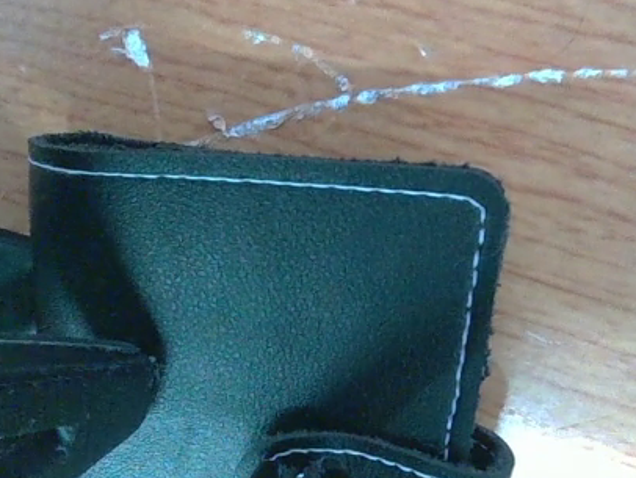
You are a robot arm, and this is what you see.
farther of the point at (8, 204) and the point at (274, 362):
the point at (8, 204)
the point at (210, 155) camera distance:
84 mm
3D dist the point at (436, 174) to the point at (295, 3):
37 mm
depth at the point at (295, 3):
94 mm
line length the point at (105, 220) to the point at (274, 362):
32 mm
